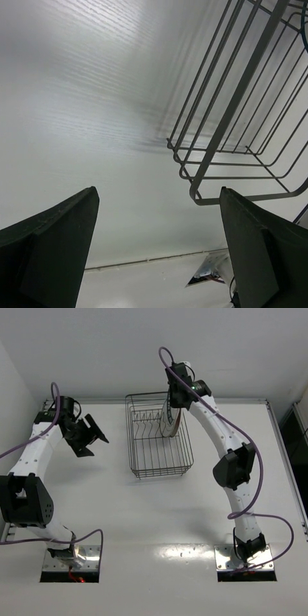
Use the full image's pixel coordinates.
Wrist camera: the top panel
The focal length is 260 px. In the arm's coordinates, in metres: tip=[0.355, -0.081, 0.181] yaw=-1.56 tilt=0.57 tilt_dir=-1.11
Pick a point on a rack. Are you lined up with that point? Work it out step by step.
Rack: pixel (234, 106)
Spot straight below the gripper: (78, 92)
Gap right in the image ≈ 0.110 m
Gap up in the image ≈ 0.003 m
Image right, in the arm's axes = (cos(yaw), sin(yaw)) = (cos(-1.56), sin(-1.56)) = (0.011, -1.000)
Image up, in the arm's axes = (-sin(yaw), cos(yaw)) = (1.000, 0.011)
Move = gap right × image right + gap up × image up = 0.110 × (0.011, -1.000) + 0.003 × (1.000, 0.011) = (0.004, -0.110) m
Target = tip + move = (0.355, -0.081) + (0.004, -0.110) = (0.359, -0.191) m
Length of the move = √(0.004² + (-0.110)²) = 0.110 m
Lined up (within 0.02 m)? 0.110 ≥ 0.02, so no
